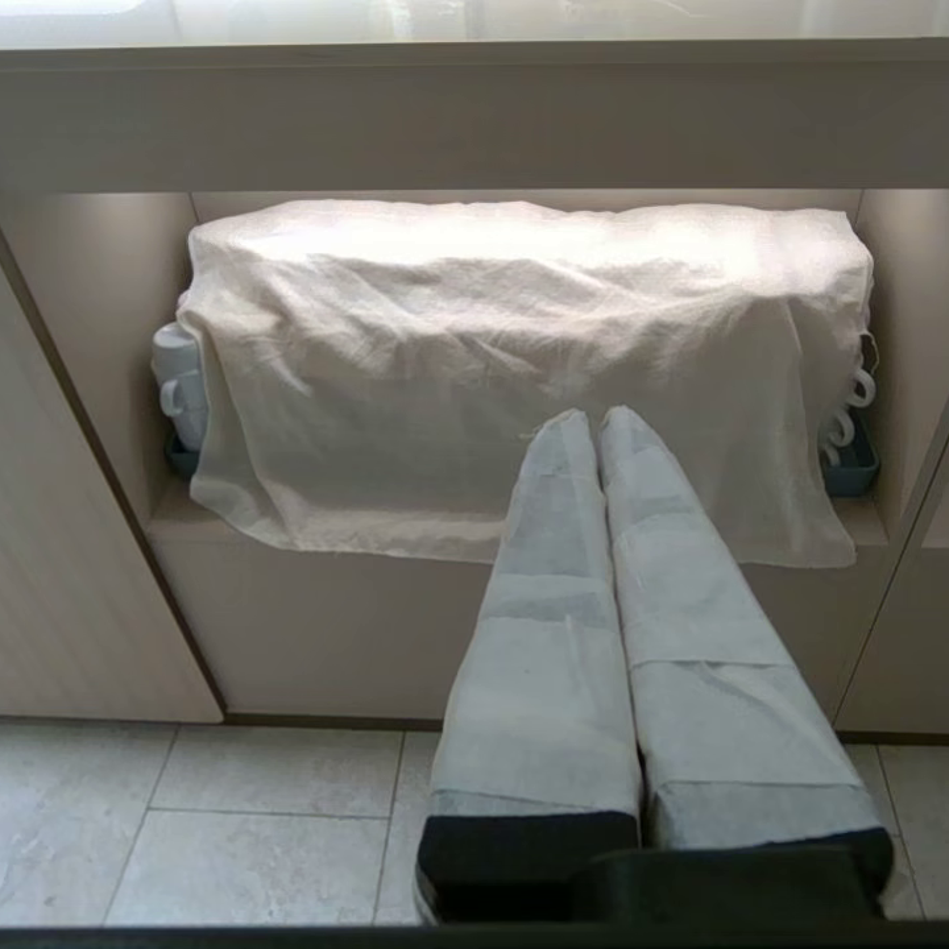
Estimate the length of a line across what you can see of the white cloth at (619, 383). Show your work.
True span ≈ 67.6 cm
Edges: (206, 377), (848, 387)
Span in the image = √((848 − 206)² + (387 − 377)²) = 642 px
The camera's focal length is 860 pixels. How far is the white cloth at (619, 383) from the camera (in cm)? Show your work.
Distance from the camera = focal length × true span / span in the image = 860 × 67.6 / 642 = 90.6 cm
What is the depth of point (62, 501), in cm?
89.4
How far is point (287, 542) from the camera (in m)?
0.93
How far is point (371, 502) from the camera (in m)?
0.95
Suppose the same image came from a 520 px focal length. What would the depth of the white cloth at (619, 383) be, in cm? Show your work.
Distance from the camera = focal length × true span / span in the image = 520 × 67.6 / 642 = 54.8 cm
